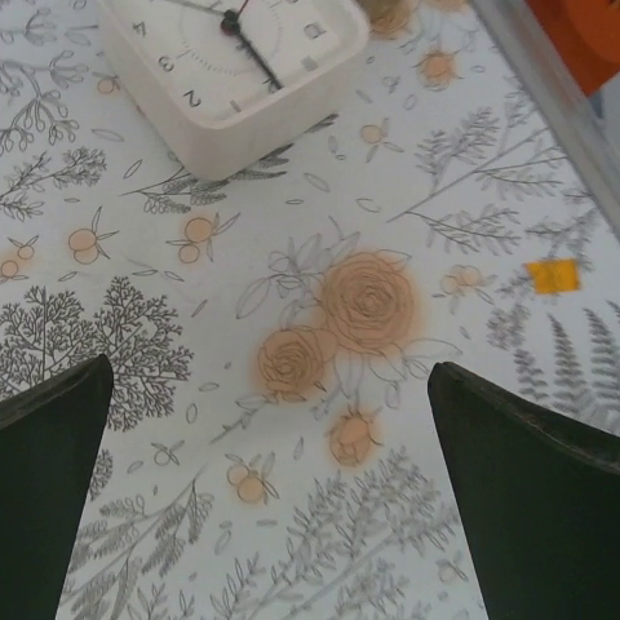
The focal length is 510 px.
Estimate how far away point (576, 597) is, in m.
0.08
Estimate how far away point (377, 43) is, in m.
0.24
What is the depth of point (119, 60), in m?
0.21
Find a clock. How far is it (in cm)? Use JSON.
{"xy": [234, 71], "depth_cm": 19.4}
